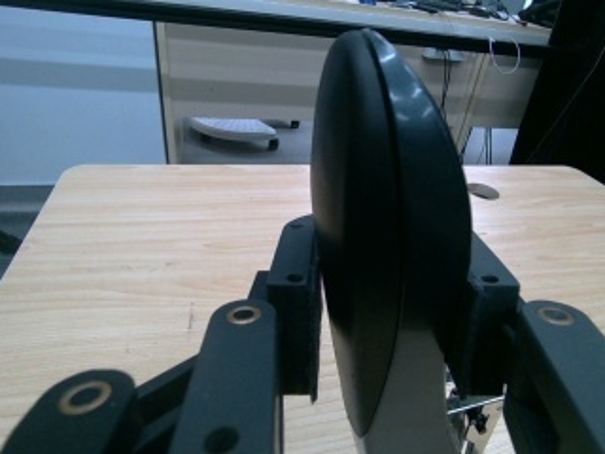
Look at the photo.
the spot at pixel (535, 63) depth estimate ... 1.4 meters
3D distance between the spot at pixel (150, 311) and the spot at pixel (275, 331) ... 0.3 meters
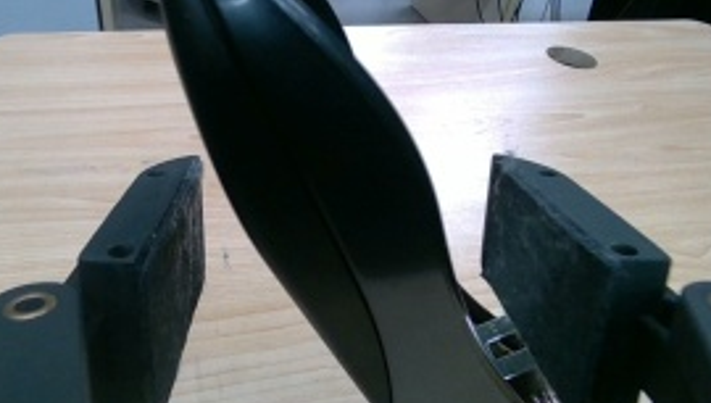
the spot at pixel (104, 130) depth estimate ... 0.4 meters
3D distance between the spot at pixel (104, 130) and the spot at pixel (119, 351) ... 0.4 meters
